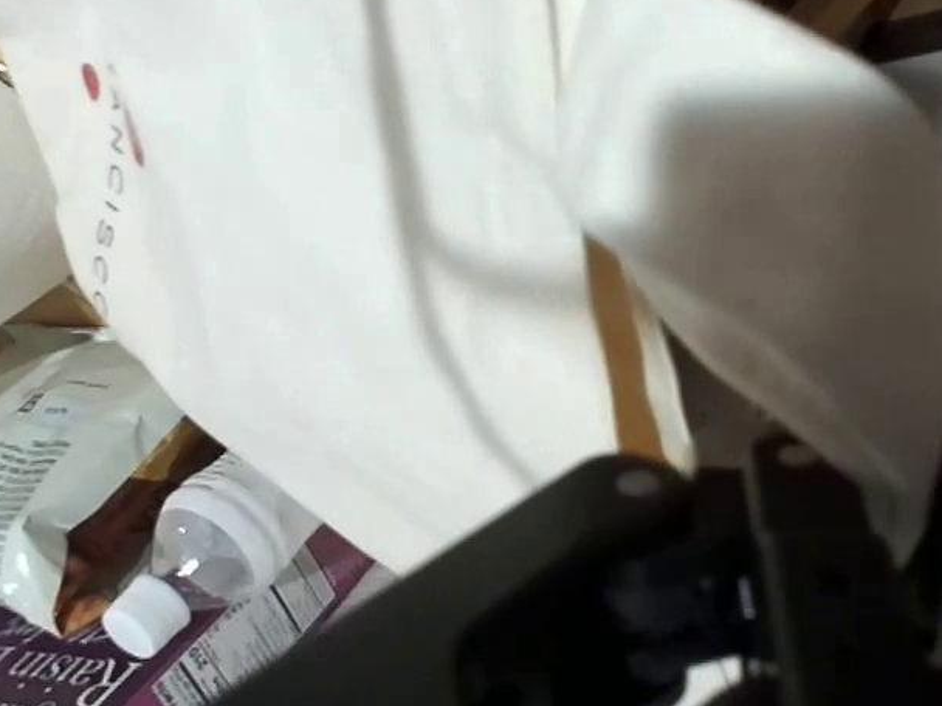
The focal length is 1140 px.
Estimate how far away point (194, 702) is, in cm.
54.7
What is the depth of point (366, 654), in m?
0.10
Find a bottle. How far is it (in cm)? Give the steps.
Pixel: (236, 525)
Endpoints: (155, 534), (241, 599)
Apparent size = √((241 − 155)² + (599 − 534)²) = 108 px
Real size ≈ 5.2 cm
Distance from the camera = focal length × real size / apparent size = 1140 × 5.2 / 108 = 54.9 cm
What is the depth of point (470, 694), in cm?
9.4
